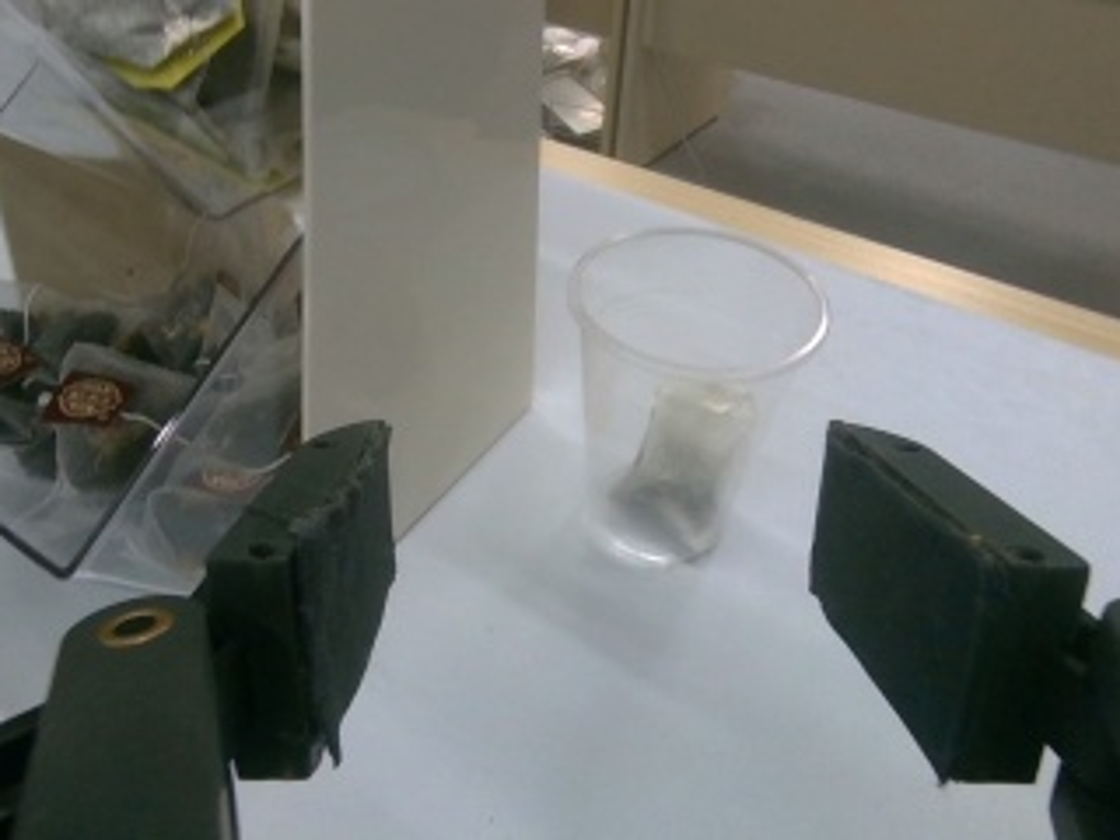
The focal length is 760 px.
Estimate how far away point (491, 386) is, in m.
0.271
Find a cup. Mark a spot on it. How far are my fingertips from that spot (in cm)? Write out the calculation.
Where the fingertips would meet: at (594, 464), depth ≈ 11.2 cm
Cup: at (698, 306), depth ≈ 23.8 cm
Ahead = object depth - fingertip depth = 23.8 - 11.2 = 12.6 cm
Right of the fingertips ≈ 4.2 cm
Down from the fingertips ≈ -4.2 cm
Distance = √(ahead² + right² + down²) = √(12.6² + 4.2² + (-4.2)²) = 13.9 cm
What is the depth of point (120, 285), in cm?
25.7
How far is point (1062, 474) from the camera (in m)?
0.290
